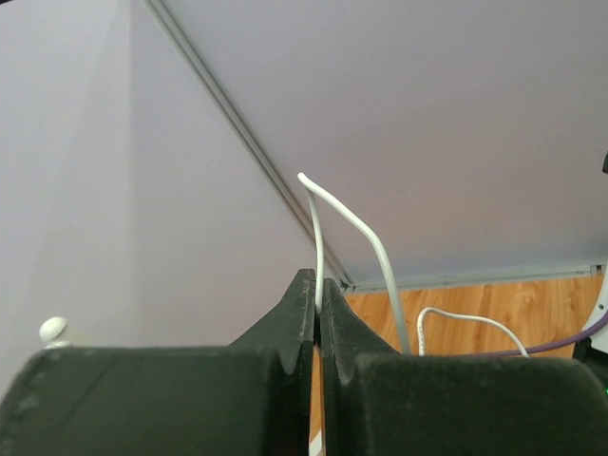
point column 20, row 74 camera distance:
68 centimetres
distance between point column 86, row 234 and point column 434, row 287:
77 centimetres
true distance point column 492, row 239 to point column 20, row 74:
98 centimetres
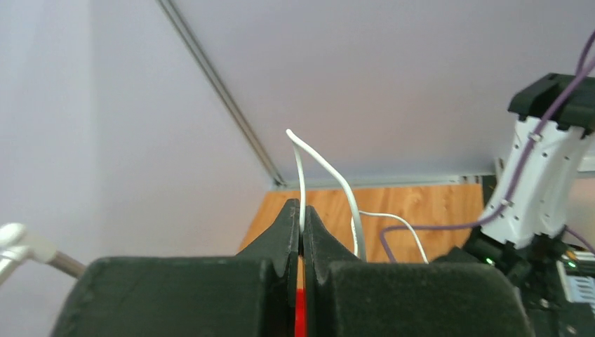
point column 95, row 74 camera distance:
64 centimetres
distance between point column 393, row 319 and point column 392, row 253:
79 centimetres
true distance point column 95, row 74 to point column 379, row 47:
63 centimetres
